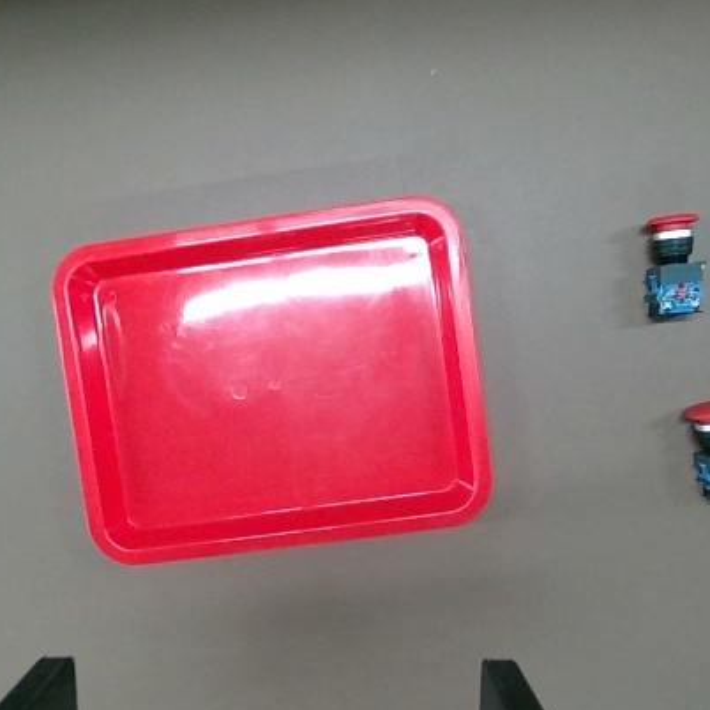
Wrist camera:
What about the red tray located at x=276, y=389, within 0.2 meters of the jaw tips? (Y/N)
N

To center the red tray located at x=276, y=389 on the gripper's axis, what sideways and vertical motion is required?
left: 0.030 meters, up: 0.048 meters

